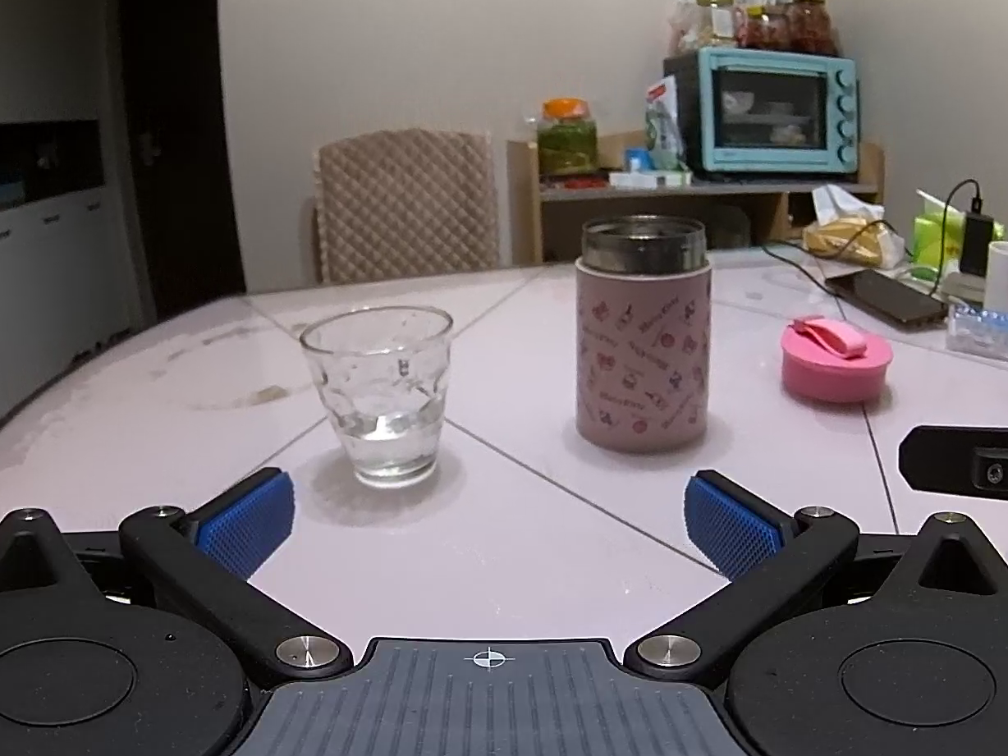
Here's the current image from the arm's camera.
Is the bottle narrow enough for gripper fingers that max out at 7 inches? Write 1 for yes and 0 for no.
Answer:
1
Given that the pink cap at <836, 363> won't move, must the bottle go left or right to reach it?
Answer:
right
